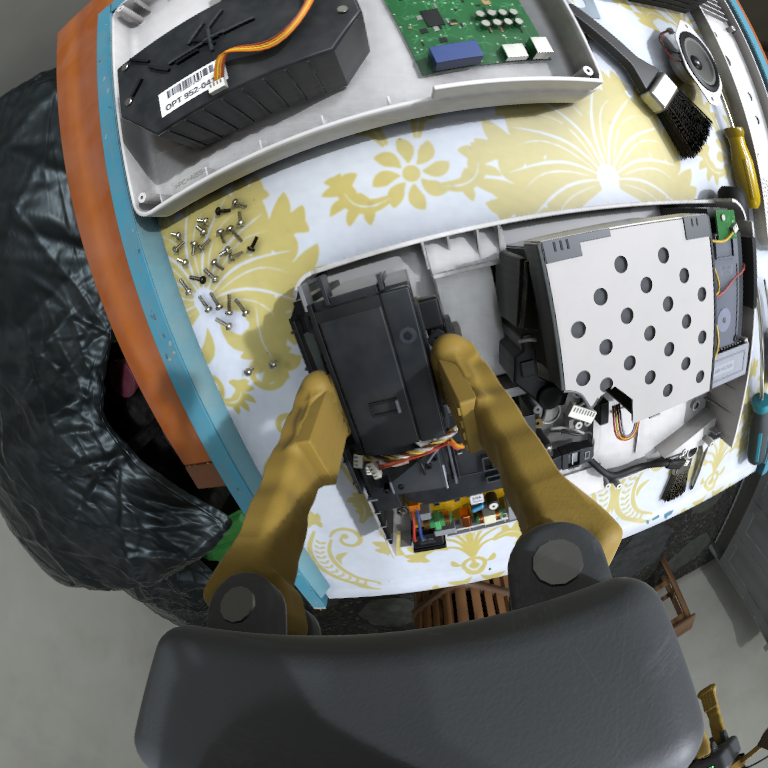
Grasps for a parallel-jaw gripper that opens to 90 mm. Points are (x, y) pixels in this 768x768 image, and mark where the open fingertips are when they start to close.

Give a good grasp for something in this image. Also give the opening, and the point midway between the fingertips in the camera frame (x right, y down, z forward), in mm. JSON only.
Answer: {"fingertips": [[666, 23], [701, 114]], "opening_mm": 90, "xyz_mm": [239, -251, 100]}

